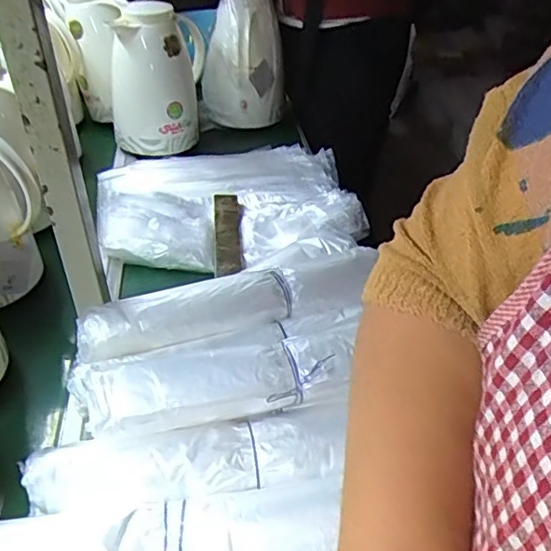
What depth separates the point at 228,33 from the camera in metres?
1.130

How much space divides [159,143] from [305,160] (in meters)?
0.277

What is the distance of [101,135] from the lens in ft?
4.097

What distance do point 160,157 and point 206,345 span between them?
1.981 ft

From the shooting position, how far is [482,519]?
0.249m

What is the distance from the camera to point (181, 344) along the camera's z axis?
605 mm

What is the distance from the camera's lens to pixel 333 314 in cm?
67.2

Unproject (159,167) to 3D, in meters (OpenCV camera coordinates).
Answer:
(-0.212, -0.198, 1.061)

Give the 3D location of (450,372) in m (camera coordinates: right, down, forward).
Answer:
(0.093, 0.051, 0.307)

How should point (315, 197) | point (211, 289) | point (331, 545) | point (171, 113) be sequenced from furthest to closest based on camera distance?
point (171, 113) > point (315, 197) > point (211, 289) > point (331, 545)

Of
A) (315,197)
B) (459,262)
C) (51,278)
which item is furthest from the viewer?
(315,197)

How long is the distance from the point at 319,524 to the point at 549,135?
1.195 ft

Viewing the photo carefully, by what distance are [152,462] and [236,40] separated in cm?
85.5

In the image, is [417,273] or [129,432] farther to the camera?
[129,432]

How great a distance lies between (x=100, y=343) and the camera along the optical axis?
570mm

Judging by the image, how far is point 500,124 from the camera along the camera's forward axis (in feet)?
0.943

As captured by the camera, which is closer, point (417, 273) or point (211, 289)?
point (417, 273)

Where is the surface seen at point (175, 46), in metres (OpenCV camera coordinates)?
(-0.190, -0.435, 1.100)

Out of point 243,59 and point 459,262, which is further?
point 243,59

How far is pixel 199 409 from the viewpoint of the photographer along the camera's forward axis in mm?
529

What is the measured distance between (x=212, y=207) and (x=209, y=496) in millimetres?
537

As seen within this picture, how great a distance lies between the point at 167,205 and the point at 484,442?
727mm

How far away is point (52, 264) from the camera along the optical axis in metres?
0.853
